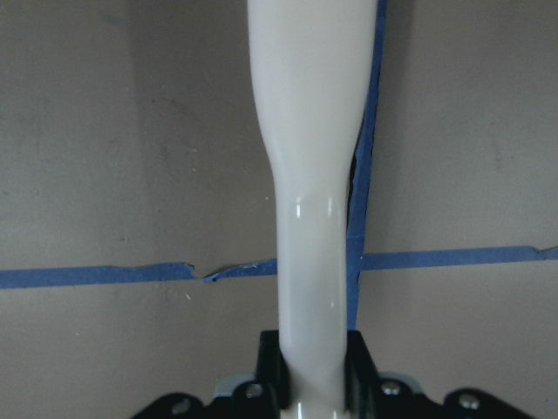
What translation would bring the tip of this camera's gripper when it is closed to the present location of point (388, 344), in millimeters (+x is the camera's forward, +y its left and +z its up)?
(78, -51, -21)

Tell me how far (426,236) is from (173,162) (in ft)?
0.443

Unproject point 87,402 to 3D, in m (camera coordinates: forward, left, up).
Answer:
(0.225, 0.110, -0.110)

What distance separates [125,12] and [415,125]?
0.442 ft

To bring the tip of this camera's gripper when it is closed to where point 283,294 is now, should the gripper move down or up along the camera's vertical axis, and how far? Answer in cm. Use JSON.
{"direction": "up", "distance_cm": 2.9}

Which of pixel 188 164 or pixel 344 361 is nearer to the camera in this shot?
pixel 344 361

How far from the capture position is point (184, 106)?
0.575ft

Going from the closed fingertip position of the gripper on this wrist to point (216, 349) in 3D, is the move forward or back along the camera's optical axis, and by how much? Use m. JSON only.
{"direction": "forward", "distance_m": 0.064}

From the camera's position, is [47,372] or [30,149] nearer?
[30,149]

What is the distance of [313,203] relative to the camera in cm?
13.6

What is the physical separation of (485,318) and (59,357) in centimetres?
24.1

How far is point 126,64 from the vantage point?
16.6 centimetres

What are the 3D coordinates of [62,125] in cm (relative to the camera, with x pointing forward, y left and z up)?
(17.1, 9.4, 3.5)

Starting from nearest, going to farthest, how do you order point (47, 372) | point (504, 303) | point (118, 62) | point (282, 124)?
point (282, 124) → point (118, 62) → point (47, 372) → point (504, 303)

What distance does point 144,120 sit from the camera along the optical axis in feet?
0.574

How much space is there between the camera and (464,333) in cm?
24.2

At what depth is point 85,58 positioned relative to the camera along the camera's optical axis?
163 mm

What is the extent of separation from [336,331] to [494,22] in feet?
0.496

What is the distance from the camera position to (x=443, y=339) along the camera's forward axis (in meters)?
0.242

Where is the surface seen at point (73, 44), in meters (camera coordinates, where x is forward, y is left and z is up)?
(0.161, 0.084, 0.065)

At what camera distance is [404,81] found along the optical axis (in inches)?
7.20

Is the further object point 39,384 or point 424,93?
point 39,384

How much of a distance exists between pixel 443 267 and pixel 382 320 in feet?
0.149

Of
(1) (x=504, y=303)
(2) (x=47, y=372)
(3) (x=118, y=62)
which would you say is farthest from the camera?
(1) (x=504, y=303)

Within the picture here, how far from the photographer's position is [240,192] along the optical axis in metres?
0.192

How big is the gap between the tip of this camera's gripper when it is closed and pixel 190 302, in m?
0.079

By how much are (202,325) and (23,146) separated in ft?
0.397
